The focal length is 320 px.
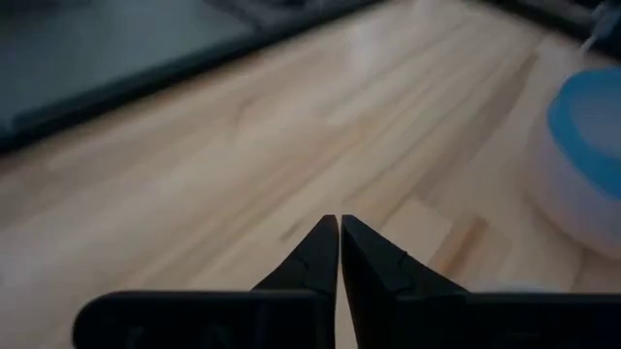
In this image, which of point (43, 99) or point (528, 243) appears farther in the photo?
point (43, 99)

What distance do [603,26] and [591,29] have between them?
0.021 meters

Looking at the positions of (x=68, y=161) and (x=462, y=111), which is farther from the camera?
(x=462, y=111)

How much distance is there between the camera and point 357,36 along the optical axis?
41.7 centimetres

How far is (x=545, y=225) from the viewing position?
0.260 meters

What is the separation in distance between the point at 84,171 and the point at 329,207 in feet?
0.609

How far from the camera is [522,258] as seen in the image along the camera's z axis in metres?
0.239

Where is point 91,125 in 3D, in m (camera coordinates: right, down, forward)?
(-0.184, -0.043, 0.259)

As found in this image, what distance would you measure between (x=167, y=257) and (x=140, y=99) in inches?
6.45

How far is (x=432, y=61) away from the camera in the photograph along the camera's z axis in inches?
15.62

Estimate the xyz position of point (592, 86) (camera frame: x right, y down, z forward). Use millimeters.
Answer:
(248, -80, 275)

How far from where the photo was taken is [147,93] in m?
0.296

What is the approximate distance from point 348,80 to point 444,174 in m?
0.145

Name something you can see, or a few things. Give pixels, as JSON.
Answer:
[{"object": "blue bowl", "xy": [592, 145]}]

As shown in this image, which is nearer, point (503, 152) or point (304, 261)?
point (304, 261)

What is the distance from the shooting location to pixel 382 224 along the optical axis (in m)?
0.241

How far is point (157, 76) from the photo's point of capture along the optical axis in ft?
1.028

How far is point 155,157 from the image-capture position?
248 mm
